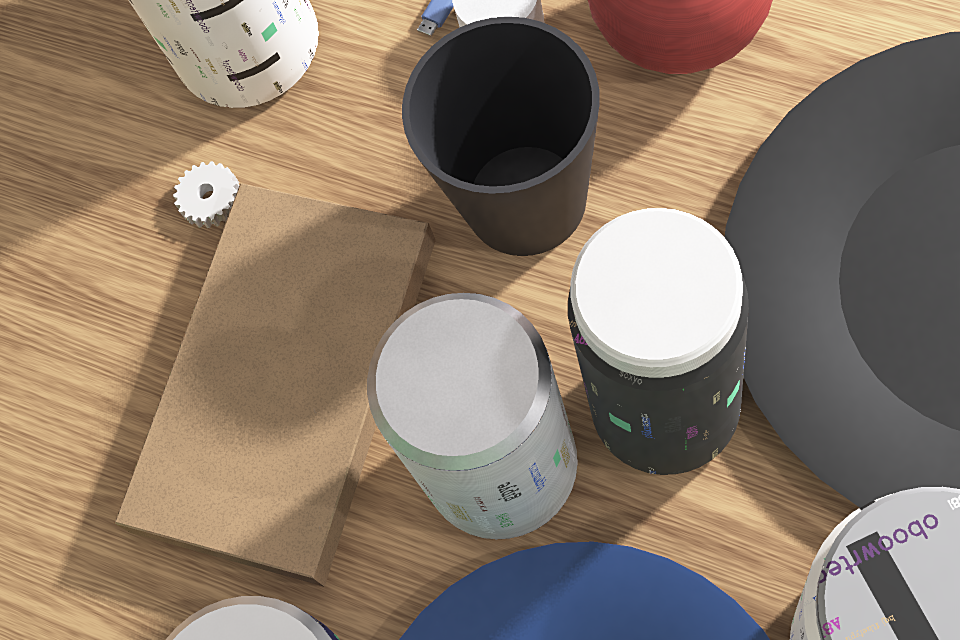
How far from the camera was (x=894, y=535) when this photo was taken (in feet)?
1.569

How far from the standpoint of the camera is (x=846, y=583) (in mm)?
475

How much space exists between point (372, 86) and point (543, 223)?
0.441 feet

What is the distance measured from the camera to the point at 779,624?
0.586m

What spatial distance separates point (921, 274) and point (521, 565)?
211mm

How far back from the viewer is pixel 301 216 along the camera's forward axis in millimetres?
658

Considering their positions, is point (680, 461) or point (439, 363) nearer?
point (439, 363)

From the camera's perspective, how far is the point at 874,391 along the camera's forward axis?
60.7 cm

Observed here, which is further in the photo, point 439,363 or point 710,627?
point 710,627

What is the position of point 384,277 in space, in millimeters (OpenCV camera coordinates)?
(-42, -19, 641)

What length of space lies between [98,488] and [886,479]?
33.8 cm

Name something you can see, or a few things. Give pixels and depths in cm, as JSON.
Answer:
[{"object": "box", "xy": [276, 384], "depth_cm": 63.1}, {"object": "jar", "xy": [660, 338], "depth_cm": 48.6}]

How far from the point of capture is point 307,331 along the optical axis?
0.638 meters

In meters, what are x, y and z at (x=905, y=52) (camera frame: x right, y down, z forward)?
(0.190, -0.119, 0.651)

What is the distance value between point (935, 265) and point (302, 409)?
0.911ft

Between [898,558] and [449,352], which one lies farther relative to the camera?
[449,352]

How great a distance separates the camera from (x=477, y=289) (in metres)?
0.656

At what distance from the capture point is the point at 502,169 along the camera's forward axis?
670mm
